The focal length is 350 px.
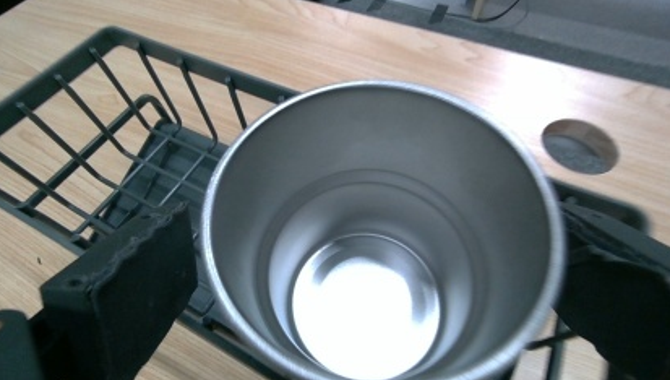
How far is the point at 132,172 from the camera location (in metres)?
0.19

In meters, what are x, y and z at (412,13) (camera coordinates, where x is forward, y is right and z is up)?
(1.500, 0.332, 0.750)

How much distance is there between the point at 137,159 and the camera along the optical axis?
194 millimetres

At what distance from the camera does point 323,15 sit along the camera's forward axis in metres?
0.34

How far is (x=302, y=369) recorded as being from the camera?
54mm

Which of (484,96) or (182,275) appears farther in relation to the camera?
(484,96)

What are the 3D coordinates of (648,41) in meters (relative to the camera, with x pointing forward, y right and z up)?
(1.342, 1.191, 0.565)

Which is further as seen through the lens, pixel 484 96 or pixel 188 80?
pixel 484 96

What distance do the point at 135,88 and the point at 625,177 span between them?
1.226ft

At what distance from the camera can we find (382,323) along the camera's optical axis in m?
0.11

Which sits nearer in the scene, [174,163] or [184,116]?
[174,163]

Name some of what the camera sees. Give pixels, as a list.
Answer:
- steel cup [380, 233]

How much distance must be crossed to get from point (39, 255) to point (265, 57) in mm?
221

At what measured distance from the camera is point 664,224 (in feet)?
0.69

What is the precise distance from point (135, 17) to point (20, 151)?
0.576 ft

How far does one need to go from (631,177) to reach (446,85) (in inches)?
5.53

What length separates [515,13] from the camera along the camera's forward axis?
1468 millimetres

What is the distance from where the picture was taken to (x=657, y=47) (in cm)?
132.2
